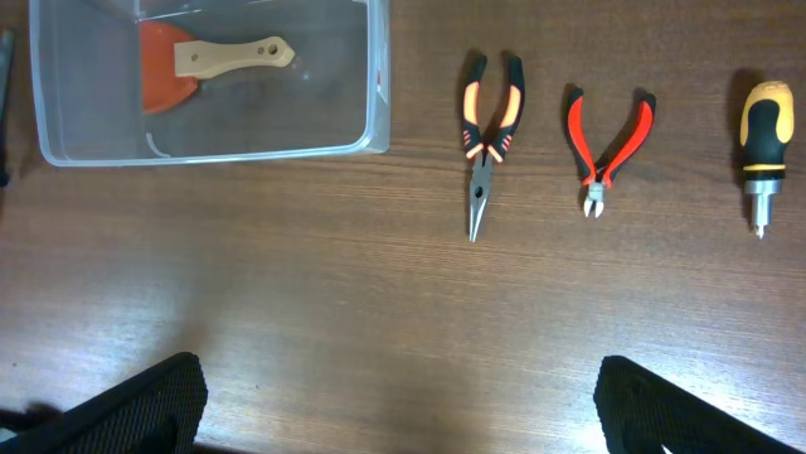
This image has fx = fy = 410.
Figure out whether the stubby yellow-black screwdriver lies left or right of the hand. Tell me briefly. right
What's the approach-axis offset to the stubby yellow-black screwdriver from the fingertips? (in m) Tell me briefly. The stubby yellow-black screwdriver is 0.244 meters ahead.
